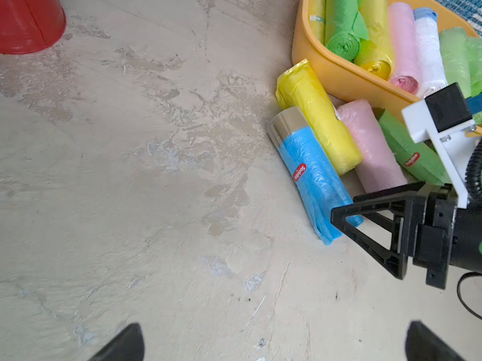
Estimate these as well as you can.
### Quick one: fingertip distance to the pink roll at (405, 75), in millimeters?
The gap is 329 millimeters.

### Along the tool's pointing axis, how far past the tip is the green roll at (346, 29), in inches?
Something like 12.0 inches.

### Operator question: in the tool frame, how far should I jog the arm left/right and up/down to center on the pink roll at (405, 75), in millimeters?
It's 158 millimeters right and 48 millimeters up in the gripper's frame.

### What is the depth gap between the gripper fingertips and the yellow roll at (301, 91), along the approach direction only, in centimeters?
27.4 centimeters along the approach axis.

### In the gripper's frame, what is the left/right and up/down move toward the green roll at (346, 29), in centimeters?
It's 8.5 centimeters right and 9.5 centimeters up.

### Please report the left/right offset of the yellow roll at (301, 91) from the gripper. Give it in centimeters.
Around 3.0 centimeters right.

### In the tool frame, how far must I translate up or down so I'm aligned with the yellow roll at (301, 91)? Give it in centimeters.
Go 3.3 centimeters up.

